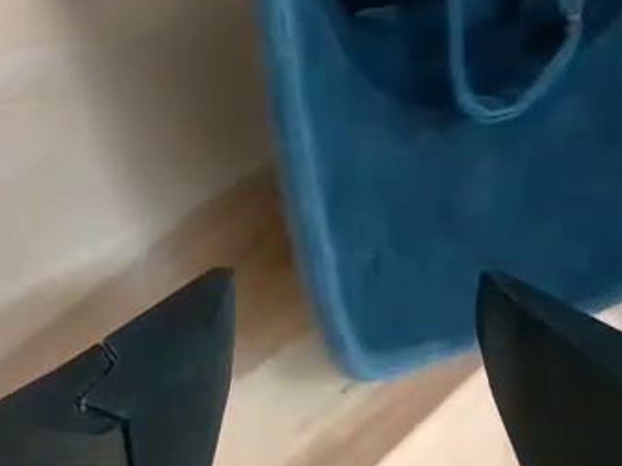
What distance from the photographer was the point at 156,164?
0.159m

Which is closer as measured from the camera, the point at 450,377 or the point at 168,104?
the point at 168,104

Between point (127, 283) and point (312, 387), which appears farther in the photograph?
point (312, 387)

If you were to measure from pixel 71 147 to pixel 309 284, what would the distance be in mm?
69

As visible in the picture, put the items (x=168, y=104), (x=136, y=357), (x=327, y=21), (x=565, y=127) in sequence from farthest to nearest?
(x=565, y=127), (x=168, y=104), (x=327, y=21), (x=136, y=357)

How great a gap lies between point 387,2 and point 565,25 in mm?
62

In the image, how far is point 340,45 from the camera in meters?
0.146

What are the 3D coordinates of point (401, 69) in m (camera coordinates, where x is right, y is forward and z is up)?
(0.024, 0.160, 0.044)

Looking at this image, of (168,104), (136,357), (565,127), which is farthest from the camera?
(565,127)

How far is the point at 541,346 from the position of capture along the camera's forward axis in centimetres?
7.9

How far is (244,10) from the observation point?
0.173m

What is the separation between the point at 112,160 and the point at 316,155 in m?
0.060

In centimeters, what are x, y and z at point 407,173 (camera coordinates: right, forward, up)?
(2.7, 16.8, 1.7)

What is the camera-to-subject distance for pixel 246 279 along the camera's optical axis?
172 millimetres

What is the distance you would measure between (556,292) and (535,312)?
0.111m

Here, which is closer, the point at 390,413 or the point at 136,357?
the point at 136,357

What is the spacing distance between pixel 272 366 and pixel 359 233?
5.1 centimetres

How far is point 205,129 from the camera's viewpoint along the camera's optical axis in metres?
0.166

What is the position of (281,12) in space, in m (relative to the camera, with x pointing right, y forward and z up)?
(-0.006, 0.109, 0.041)

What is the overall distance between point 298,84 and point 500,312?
55 millimetres

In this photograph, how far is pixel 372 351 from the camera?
0.149 metres

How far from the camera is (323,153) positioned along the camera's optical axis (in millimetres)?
131

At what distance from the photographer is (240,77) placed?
0.172 meters
